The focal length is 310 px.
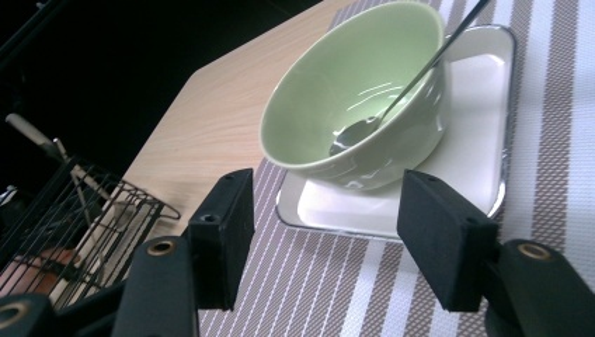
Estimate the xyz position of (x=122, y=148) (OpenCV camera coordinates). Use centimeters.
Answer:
(-68.8, -8.0, 119.9)

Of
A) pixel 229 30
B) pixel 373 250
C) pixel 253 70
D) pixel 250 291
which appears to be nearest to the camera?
pixel 373 250

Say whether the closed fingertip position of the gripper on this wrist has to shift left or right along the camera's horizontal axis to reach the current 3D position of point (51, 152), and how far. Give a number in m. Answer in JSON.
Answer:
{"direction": "left", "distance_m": 0.240}

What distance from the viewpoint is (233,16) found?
1486 mm

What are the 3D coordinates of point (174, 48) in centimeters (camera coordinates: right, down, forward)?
(-52.8, -51.7, 131.1)

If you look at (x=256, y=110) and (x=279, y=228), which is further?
(x=256, y=110)

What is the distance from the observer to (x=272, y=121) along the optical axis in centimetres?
21.4

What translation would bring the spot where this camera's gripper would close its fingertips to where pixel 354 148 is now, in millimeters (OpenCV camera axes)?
(17, -16, 26)

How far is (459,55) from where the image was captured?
0.213 m

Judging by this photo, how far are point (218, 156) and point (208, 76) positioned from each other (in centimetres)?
34.3

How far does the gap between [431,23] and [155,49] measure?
134.7 centimetres

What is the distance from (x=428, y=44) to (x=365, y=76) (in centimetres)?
5.8

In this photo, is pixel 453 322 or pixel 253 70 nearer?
pixel 453 322

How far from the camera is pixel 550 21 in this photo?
0.190 meters

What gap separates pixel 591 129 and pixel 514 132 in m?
0.030

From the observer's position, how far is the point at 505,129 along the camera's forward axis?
0.502 feet

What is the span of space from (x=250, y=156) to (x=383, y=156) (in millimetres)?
217

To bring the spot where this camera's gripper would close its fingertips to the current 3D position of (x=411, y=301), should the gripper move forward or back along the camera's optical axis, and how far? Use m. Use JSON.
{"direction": "forward", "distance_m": 0.040}

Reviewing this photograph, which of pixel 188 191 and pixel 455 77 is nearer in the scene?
pixel 455 77

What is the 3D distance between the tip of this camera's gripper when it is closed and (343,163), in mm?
38

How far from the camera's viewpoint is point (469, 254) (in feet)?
0.222

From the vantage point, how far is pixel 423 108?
0.458ft

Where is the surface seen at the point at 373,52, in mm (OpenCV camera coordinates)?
(53, -80, 211)

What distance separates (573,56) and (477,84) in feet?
0.152

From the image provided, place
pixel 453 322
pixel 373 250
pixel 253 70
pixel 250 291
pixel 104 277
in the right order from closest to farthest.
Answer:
pixel 453 322
pixel 373 250
pixel 250 291
pixel 104 277
pixel 253 70

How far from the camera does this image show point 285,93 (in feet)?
0.736

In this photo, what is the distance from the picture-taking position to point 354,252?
19.0cm
